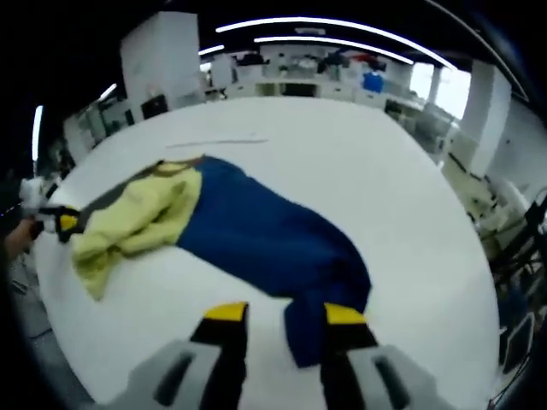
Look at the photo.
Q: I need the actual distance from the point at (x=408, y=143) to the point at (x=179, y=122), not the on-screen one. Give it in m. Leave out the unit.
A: 0.873
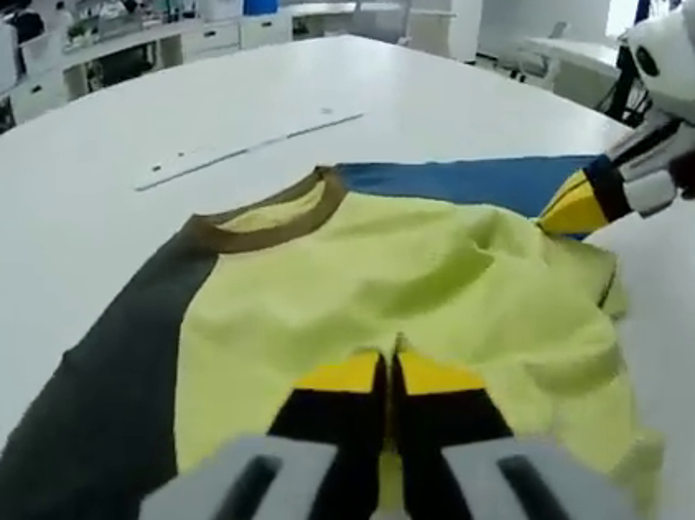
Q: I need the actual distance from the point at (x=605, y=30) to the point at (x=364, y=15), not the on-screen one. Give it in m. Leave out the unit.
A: 3.323
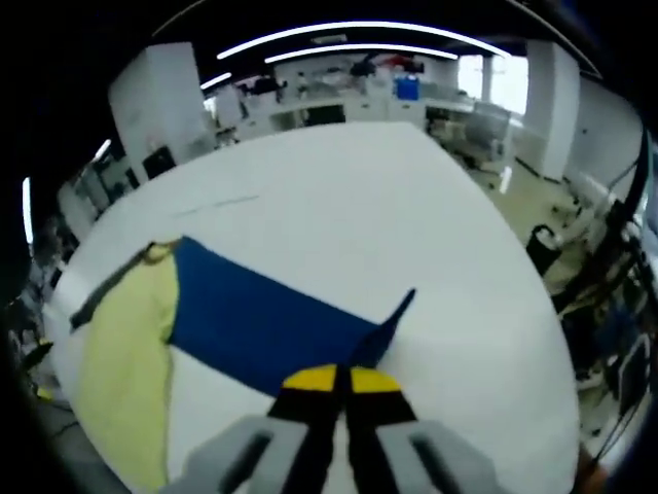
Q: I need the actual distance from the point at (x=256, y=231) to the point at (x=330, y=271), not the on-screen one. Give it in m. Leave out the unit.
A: 0.155
